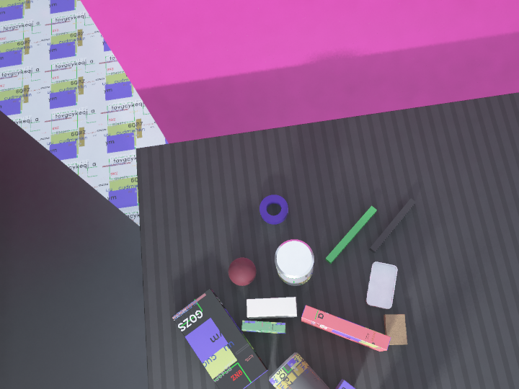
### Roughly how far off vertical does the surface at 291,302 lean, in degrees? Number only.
90

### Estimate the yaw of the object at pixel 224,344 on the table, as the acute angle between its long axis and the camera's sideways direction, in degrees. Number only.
54

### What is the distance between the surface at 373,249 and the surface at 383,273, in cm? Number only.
5

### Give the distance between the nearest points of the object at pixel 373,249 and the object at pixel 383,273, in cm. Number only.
2

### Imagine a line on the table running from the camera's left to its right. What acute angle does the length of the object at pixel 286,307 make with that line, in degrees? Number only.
2

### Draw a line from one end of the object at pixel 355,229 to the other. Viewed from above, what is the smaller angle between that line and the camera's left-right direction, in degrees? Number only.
48

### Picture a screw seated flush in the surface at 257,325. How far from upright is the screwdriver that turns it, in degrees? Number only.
0

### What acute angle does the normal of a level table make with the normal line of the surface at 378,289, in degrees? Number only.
0

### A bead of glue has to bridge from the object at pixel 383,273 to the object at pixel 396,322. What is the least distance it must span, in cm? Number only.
1

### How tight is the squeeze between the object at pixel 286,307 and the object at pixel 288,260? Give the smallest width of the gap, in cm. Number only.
3

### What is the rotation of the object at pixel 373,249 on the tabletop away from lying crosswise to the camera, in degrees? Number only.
49

